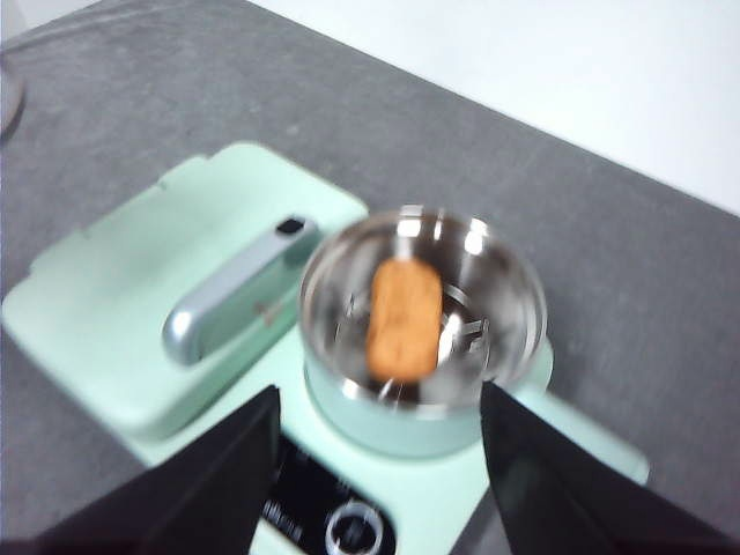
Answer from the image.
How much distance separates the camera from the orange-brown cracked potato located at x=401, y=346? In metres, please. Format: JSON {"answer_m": 0.313}
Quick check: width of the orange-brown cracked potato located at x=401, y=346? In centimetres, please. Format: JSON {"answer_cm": 4.4}
